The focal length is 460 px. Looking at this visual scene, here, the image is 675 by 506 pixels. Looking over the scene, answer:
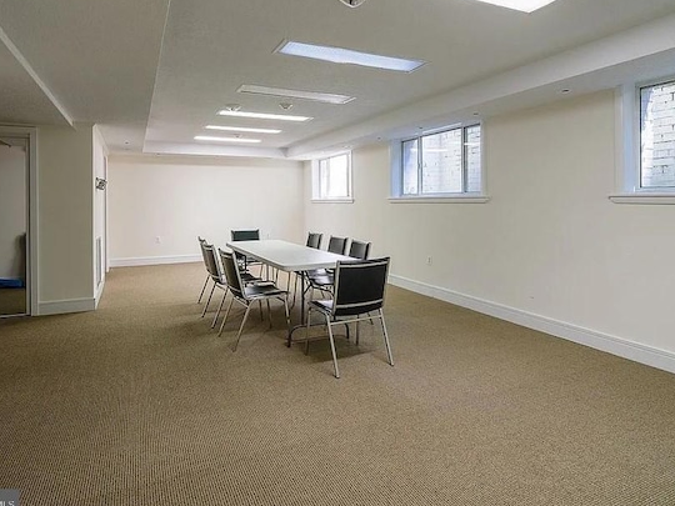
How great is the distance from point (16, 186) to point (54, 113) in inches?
131

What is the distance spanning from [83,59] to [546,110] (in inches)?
155

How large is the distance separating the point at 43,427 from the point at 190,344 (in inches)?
62.7

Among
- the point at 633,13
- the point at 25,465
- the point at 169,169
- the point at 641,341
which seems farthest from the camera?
the point at 169,169

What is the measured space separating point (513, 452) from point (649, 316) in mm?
2083

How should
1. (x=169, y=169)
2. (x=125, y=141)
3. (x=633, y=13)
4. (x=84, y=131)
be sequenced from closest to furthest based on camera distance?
(x=633, y=13)
(x=84, y=131)
(x=125, y=141)
(x=169, y=169)

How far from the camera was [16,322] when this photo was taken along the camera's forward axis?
189 inches

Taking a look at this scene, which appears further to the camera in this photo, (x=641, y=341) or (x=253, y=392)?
(x=641, y=341)

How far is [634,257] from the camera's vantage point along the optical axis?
3.69 m

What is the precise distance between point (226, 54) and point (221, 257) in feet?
5.86

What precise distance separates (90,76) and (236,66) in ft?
3.67

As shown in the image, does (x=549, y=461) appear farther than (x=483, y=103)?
No

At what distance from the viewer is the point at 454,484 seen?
204 centimetres

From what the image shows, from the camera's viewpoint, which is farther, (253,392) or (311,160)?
(311,160)

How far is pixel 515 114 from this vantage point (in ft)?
15.8

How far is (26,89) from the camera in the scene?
3513mm

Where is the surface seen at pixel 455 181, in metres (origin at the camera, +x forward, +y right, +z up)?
(5.92, 1.52, 0.91)

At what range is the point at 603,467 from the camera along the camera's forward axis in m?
2.17

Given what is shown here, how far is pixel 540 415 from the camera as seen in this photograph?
2.71 meters

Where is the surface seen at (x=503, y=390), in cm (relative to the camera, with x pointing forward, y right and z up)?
(307, 110, -91)

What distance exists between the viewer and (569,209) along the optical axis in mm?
4239

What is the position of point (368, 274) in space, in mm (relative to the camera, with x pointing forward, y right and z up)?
(3442, 229, -159)

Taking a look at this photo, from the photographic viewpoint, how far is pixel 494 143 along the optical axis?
511cm
